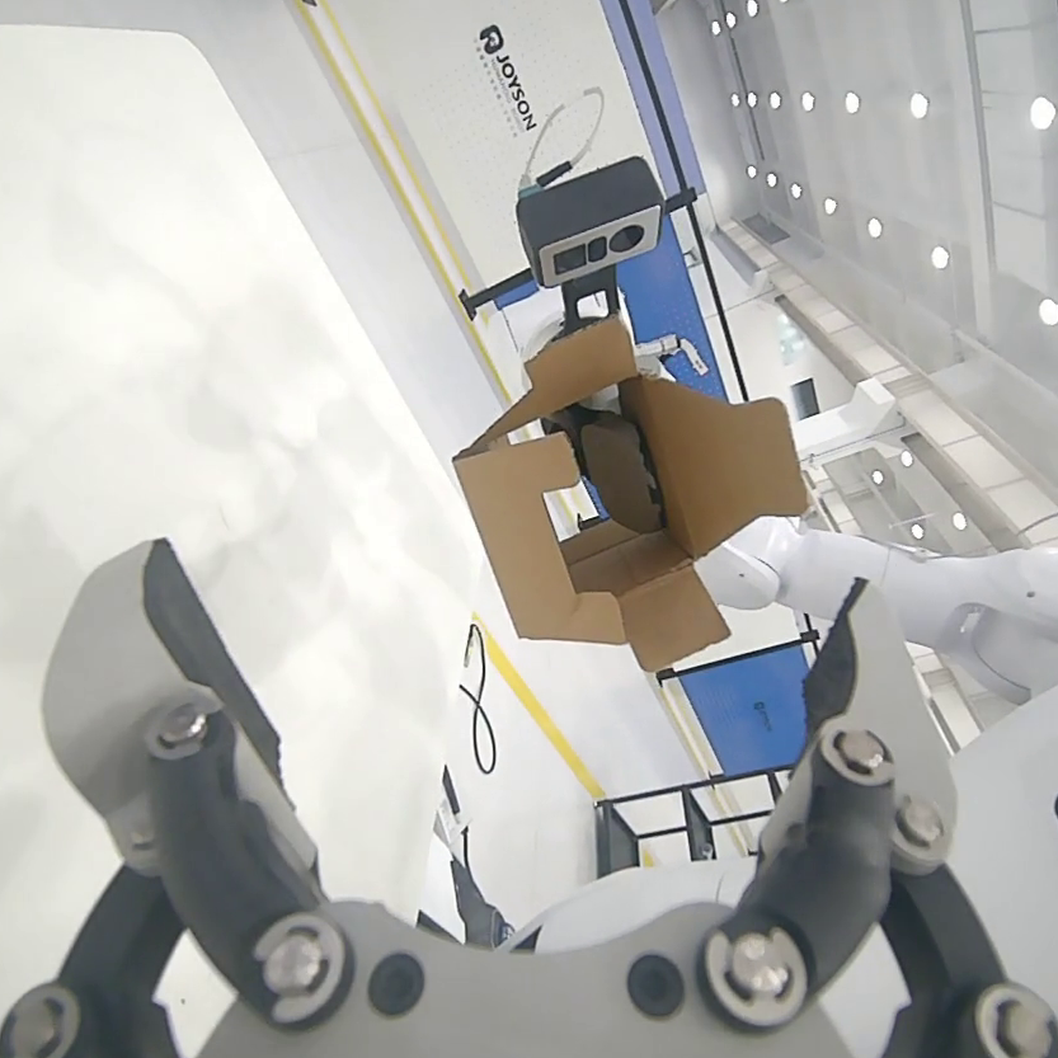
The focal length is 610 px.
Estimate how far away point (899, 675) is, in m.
0.098
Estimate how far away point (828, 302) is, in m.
6.321
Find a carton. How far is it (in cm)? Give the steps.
Position in the image: (625, 581)
Edge pixels: (534, 638), (690, 388)
Apparent size = sqrt((690 - 534)**2 + (638 - 388)**2) = 295 px
True size ~ 11.4 cm
Depth = focal length * true size / apparent size = 610 * 11.4 / 295 = 23.6 cm
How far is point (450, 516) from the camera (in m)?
0.747
